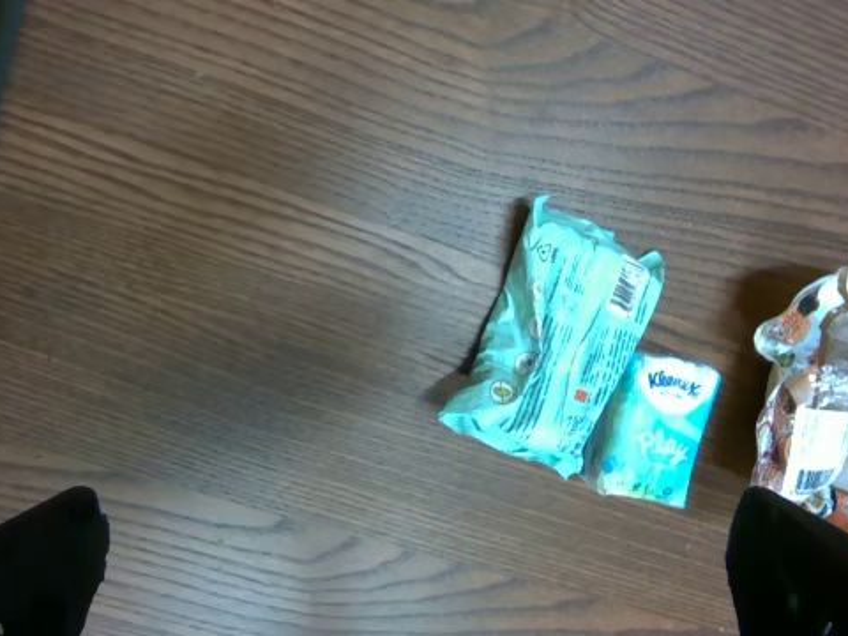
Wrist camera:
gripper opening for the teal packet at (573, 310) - 6.9 cm.
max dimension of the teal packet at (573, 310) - 11.8 cm.
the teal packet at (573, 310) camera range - 27.4 cm.
